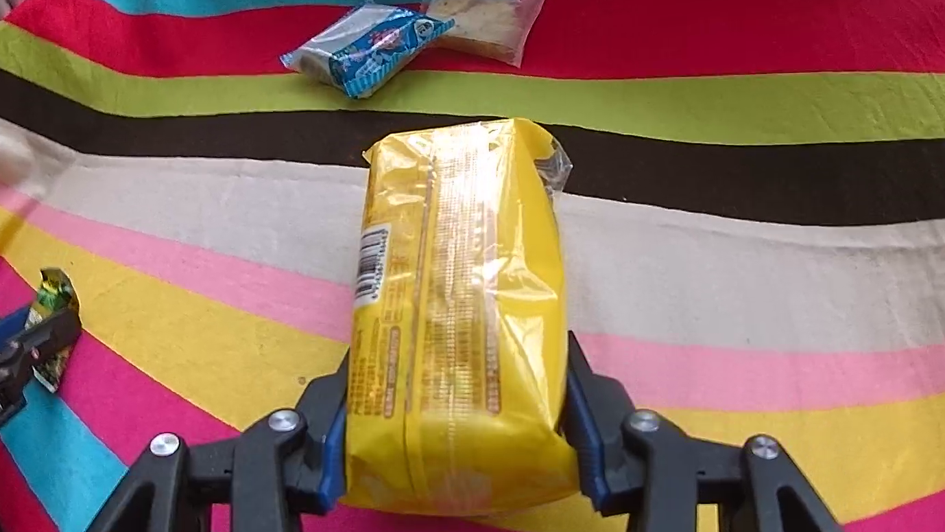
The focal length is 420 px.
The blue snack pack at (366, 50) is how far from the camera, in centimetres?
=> 22.1 cm or so.
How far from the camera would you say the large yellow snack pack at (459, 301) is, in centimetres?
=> About 9.1 cm.
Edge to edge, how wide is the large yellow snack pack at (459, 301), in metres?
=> 0.049 m wide.
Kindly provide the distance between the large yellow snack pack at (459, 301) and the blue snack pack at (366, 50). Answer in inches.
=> Roughly 7.3 in in a straight line.
